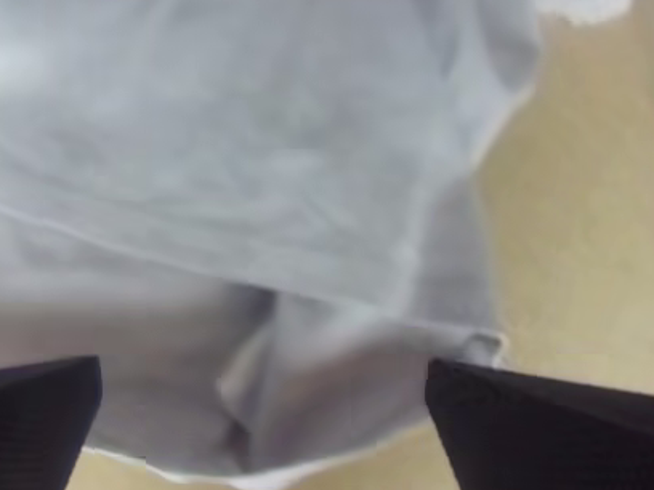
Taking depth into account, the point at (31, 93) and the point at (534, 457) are 8 in apart.
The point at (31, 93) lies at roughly 8 in from the camera.
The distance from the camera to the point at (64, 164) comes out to 8 in.
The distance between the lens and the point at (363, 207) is 9 in.
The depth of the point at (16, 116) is 8 in.
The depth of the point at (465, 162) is 10 in.
